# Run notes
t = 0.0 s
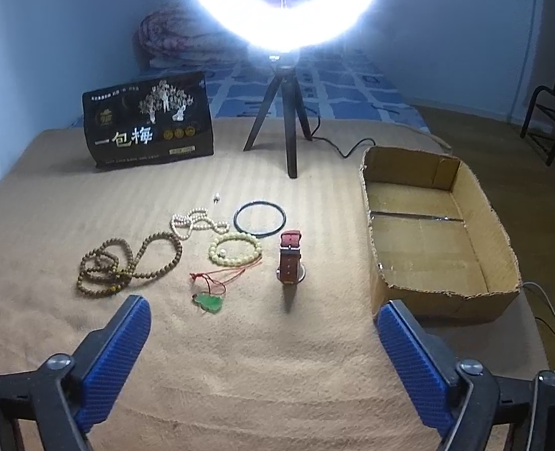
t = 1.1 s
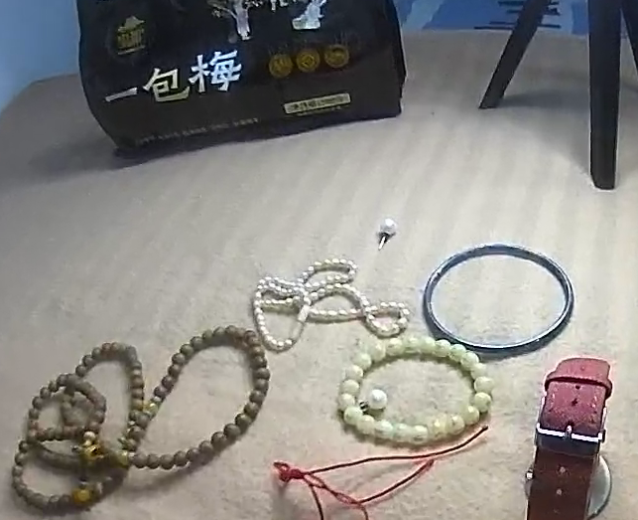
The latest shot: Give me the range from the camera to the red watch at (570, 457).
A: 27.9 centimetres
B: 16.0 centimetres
B
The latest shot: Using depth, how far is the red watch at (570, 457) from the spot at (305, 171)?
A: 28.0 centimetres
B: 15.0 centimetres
A
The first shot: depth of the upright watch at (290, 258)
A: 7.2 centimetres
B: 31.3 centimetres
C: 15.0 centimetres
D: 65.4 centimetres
B
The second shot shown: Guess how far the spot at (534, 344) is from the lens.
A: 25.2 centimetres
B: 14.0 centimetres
A
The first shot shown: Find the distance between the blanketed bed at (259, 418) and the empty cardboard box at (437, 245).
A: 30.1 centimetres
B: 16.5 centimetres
A
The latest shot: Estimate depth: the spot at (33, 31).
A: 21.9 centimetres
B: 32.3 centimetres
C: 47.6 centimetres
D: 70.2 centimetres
D
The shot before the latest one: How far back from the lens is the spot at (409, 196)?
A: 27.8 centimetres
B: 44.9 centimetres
B
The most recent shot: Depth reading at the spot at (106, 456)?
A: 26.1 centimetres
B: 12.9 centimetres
A
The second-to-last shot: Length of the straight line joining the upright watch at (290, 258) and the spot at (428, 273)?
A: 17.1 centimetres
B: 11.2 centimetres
A
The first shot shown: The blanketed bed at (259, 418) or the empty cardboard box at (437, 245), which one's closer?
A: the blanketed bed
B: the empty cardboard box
A
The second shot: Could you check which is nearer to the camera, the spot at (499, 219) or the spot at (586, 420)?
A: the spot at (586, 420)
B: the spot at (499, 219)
A
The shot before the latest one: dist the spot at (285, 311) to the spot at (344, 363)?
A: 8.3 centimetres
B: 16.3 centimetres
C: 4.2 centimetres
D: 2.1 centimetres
A
